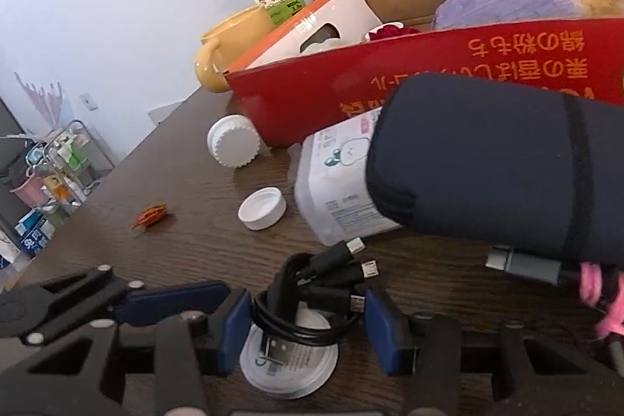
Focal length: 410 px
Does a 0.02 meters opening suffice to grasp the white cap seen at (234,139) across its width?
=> No.
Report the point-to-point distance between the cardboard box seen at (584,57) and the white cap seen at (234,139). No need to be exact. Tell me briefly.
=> I get 0.24 meters.
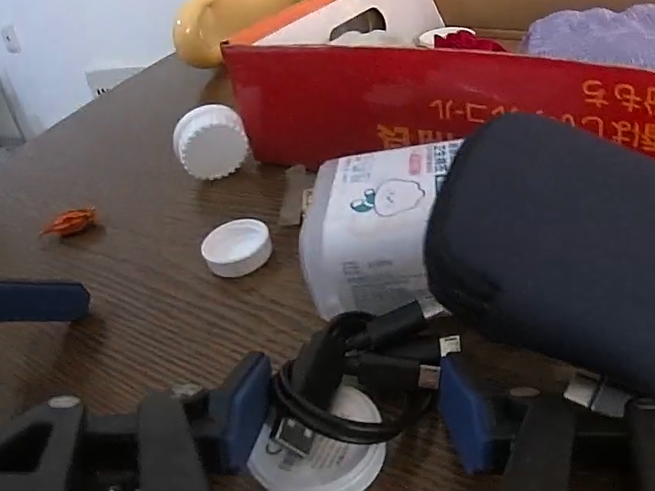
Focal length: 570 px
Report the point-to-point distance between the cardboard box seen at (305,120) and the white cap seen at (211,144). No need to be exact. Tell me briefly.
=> I get 0.06 meters.
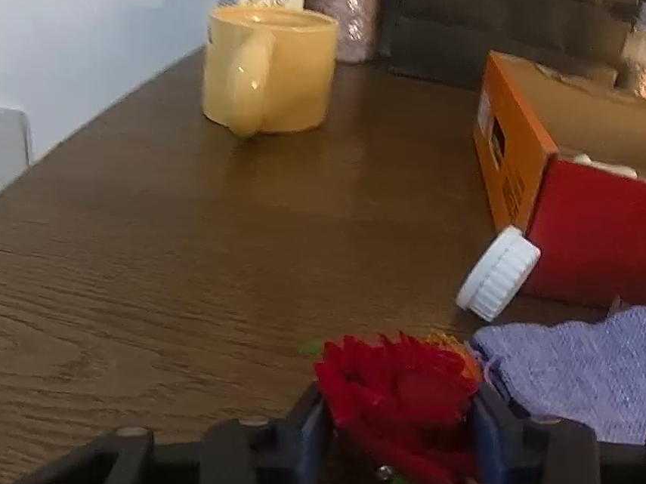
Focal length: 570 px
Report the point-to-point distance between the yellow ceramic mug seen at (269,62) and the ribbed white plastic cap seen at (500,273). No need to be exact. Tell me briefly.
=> I get 0.20 meters.
